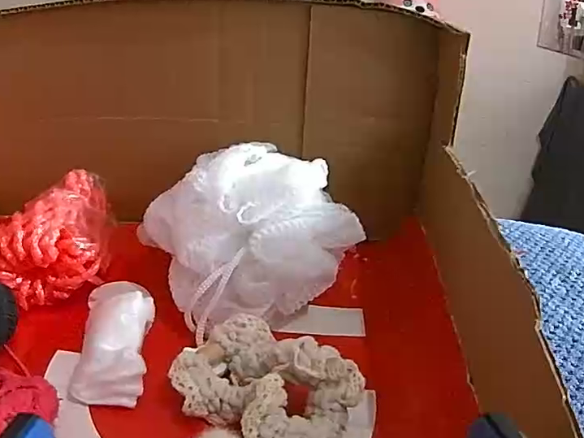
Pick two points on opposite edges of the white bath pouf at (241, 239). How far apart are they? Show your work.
True size ≈ 8.2 cm
Endpoints: (168, 283), (326, 190)
Size in the image = √((326 − 168)² + (283 − 190)²) = 183 px
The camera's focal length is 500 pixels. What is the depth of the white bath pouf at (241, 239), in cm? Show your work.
Depth = focal length × true size / size in the image = 500 × 8.2 / 183 = 22.4 cm
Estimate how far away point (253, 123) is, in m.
0.263
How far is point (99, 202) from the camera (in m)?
0.241
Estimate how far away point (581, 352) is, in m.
0.221
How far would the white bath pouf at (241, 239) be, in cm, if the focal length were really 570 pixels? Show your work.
Depth = focal length × true size / size in the image = 570 × 8.2 / 183 = 25.5 cm
